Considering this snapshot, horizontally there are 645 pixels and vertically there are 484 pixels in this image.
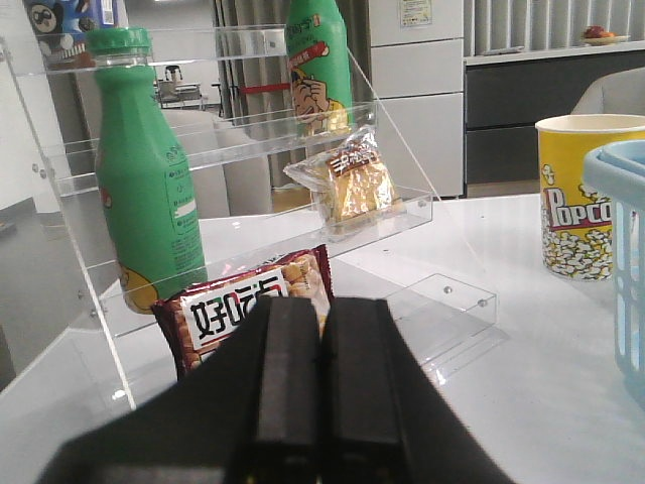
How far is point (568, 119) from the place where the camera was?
0.604 metres

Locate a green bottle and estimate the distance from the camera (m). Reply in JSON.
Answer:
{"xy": [145, 191], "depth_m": 0.350}

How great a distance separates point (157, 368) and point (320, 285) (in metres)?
0.206

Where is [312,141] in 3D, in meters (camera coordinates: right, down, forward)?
(-0.011, -0.081, 0.510)

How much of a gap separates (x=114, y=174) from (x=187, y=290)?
0.096 meters

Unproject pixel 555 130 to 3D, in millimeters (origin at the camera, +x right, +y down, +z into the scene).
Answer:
(252, -96, 539)

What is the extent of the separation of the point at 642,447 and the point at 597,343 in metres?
0.132

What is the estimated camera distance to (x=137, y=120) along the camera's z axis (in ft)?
1.138

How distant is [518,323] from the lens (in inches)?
20.07

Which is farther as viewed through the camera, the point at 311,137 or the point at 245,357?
the point at 311,137

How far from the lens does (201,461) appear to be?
6.1 centimetres

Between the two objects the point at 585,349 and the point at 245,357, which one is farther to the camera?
the point at 585,349

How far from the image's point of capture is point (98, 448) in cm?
6.1

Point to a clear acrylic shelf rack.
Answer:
(404, 217)

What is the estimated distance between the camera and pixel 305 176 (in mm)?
488

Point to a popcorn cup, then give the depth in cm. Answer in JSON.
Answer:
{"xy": [586, 198], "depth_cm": 54.4}

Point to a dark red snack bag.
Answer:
(247, 304)

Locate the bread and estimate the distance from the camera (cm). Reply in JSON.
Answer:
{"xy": [352, 187], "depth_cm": 49.0}

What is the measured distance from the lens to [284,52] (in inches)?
23.52

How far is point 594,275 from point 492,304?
0.133 metres

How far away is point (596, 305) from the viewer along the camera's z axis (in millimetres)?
526

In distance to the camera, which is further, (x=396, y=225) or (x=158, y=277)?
(x=396, y=225)
